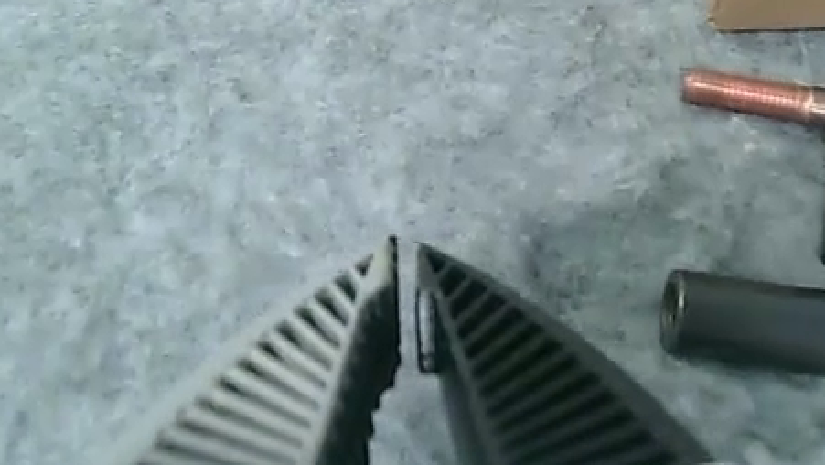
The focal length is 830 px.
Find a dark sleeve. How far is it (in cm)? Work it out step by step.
Position in the image: (754, 323)
Endpoints: (749, 366), (761, 281)
Size in pixels = sqrt((761 - 749)^2 + (366 - 281)^2) = 86 px
Physical size: about 1.6 cm
Depth = focal length * physical size / size in pixels = 830 * 1.6 / 86 = 15.4 cm
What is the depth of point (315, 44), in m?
0.200
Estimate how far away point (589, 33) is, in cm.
20.2
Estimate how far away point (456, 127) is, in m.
0.192
